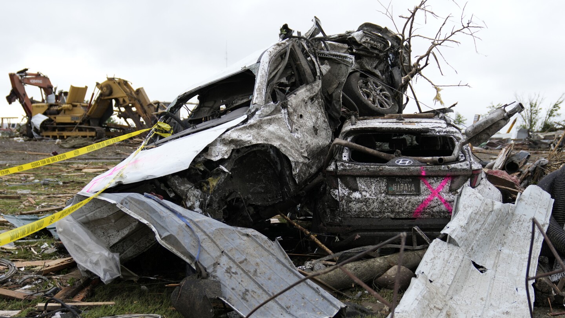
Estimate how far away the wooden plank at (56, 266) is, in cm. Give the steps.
Endpoints: (36, 273), (74, 261)
Actual size ≈ 39.1 cm
Size in pixels = sqrt((74 - 36)^2 + (273 - 261)^2) = 40 px
Focal length ≈ 450 px
Depth = focal length * actual size / size in pixels = 450 * 39.1 / 40 = 439.9 cm
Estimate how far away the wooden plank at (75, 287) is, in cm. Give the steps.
Endpoints: (59, 299), (87, 277)
Actual size ≈ 29.4 cm
Size in pixels = sqrt((87 - 59)^2 + (299 - 277)^2) = 36 px
Depth = focal length * actual size / size in pixels = 450 * 29.4 / 36 = 367.5 cm
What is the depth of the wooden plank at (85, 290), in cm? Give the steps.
Endpoints: (73, 300), (99, 278)
Actual size ≈ 28.1 cm
Size in pixels = sqrt((99 - 73)^2 + (300 - 278)^2) = 34 px
Depth = focal length * actual size / size in pixels = 450 * 28.1 / 34 = 371.9 cm
